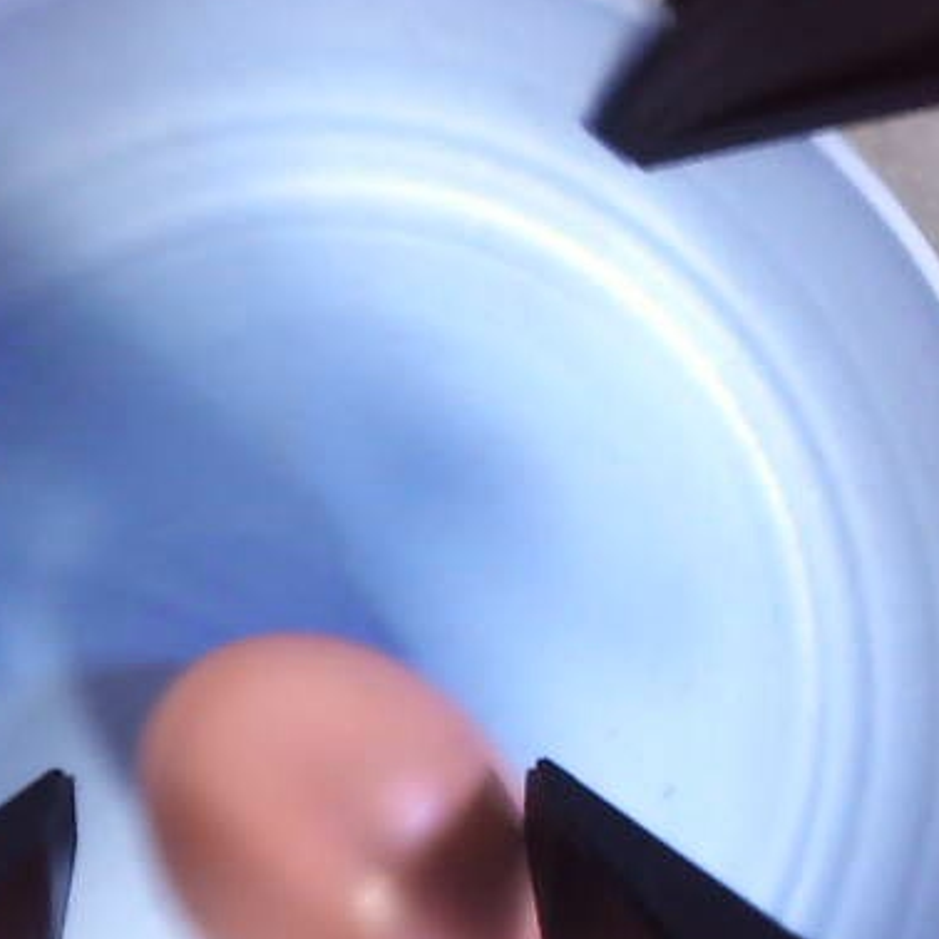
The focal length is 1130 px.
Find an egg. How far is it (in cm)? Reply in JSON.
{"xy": [349, 848], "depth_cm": 12.0}
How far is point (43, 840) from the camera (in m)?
0.108
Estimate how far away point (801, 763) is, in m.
0.187
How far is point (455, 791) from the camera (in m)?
0.125
